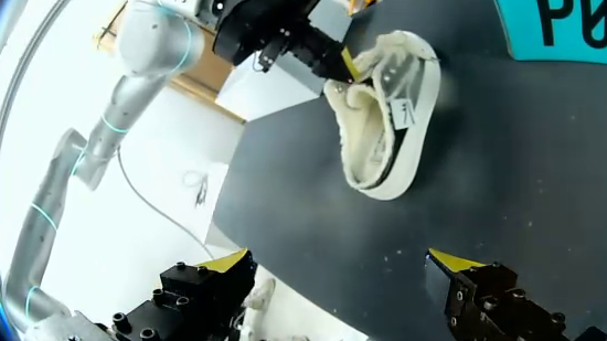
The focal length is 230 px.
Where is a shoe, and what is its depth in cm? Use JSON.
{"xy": [384, 109], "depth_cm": 23.2}
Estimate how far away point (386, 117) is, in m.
0.23
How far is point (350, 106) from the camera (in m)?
0.28
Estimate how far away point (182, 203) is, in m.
1.30
